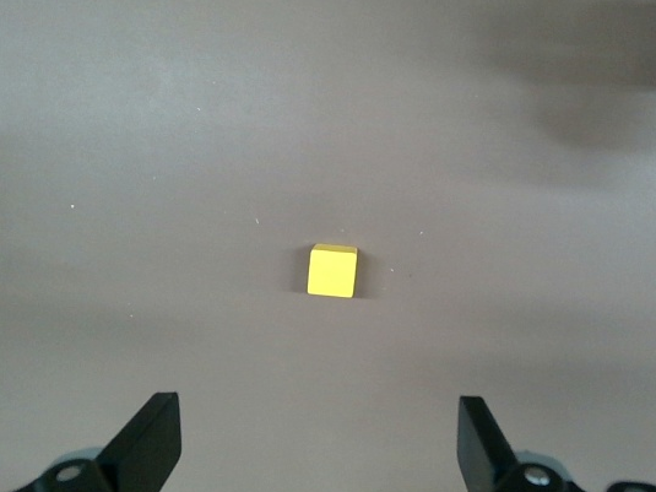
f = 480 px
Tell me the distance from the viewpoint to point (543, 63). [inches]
20.0 inches
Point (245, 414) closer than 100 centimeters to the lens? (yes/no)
yes
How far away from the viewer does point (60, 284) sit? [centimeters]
59.5 centimeters
